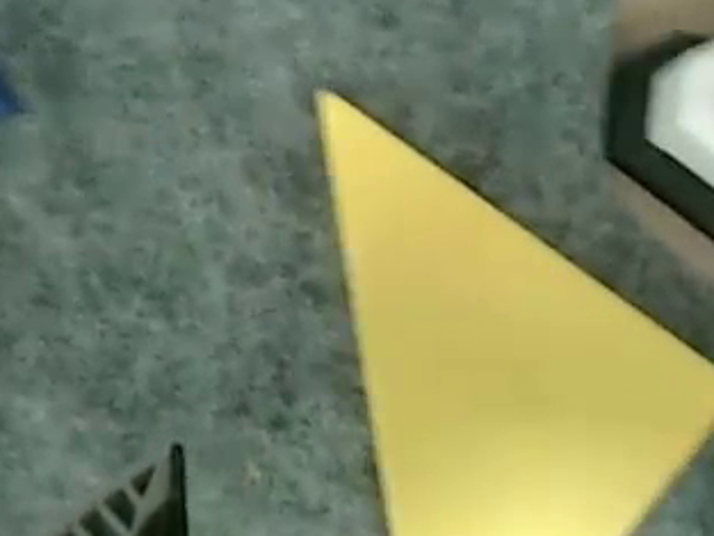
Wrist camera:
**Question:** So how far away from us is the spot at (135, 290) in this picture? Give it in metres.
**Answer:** 0.137 m

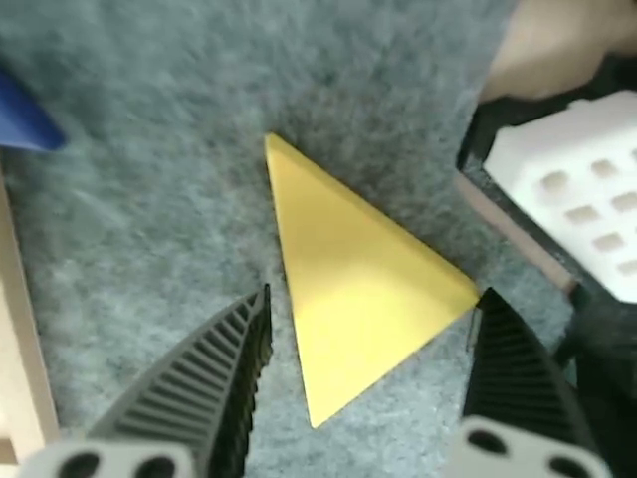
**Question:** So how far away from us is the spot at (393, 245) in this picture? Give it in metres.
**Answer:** 0.115 m

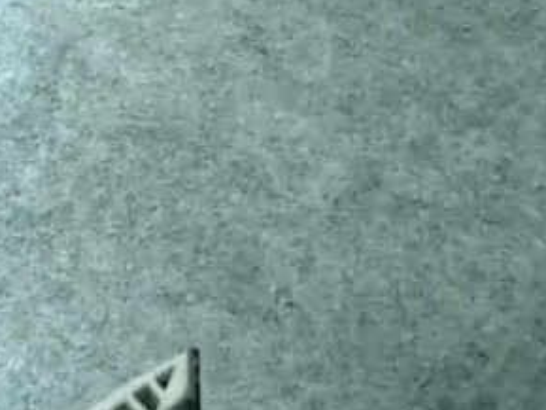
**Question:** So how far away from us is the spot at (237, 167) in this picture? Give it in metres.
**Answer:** 0.214 m

